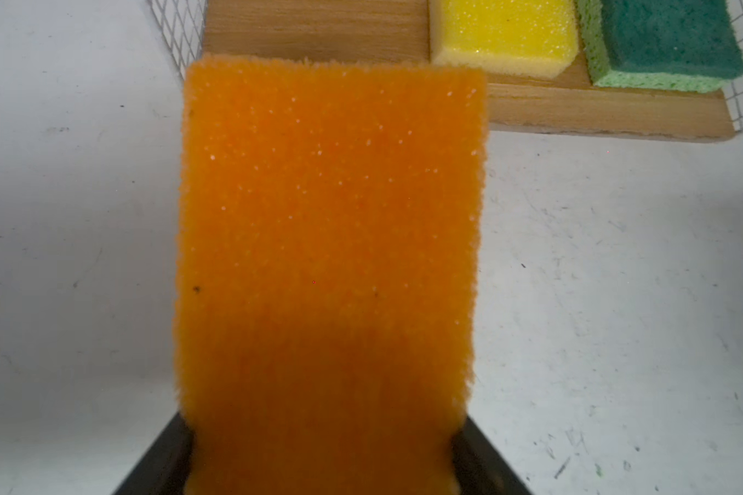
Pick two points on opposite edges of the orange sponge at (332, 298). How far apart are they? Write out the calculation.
True size ~ 6.5 cm
Edges: (177, 292), (475, 305)
Size in pixels = sqrt((475 - 177)**2 + (305 - 292)**2) = 298 px
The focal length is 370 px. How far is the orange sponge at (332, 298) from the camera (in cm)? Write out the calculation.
Distance = focal length * true size / size in pixels = 370 * 6.5 / 298 = 8.1 cm
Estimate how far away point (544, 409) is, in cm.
17.6
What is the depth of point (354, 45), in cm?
19.7
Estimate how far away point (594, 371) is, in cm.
18.2
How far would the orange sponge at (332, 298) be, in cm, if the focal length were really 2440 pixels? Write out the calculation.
Distance = focal length * true size / size in pixels = 2440 * 6.5 / 298 = 53.2 cm
